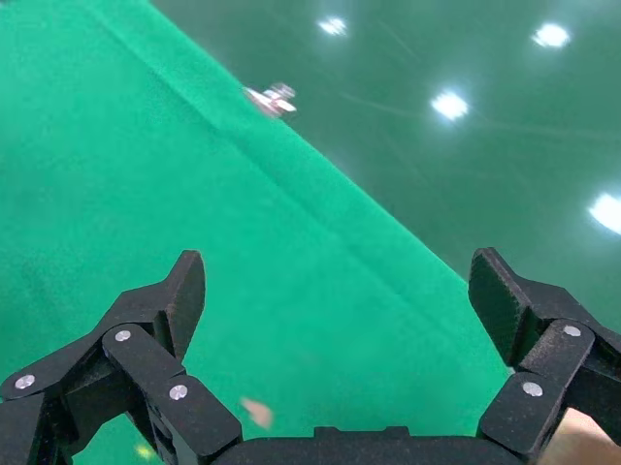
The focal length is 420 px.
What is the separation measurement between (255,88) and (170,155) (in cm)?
17.5

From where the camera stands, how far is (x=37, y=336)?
0.482m

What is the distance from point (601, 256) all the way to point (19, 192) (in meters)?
0.751

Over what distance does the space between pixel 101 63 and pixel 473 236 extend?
0.659m

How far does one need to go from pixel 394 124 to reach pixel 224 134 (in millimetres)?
247

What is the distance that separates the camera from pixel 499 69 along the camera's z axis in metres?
0.648

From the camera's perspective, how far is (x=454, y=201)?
0.539 m

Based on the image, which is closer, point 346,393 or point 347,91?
point 346,393

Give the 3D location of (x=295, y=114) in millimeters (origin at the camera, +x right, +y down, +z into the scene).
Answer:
(-22, -176, 634)

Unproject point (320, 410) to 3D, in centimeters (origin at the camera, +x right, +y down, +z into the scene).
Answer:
(1.0, 18.3, 43.1)

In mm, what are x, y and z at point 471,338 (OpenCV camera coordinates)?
(173, 115, 453)

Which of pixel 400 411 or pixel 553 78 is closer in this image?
pixel 400 411

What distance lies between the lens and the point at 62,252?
0.534 m

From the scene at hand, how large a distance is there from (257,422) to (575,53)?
0.700 m

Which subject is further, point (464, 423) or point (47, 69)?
point (47, 69)

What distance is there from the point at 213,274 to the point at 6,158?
0.379m

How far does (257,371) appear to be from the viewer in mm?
453

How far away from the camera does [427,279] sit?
0.490m

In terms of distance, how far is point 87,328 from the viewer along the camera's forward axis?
0.485 meters

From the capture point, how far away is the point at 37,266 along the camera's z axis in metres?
0.524

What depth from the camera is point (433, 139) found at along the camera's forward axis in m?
0.591
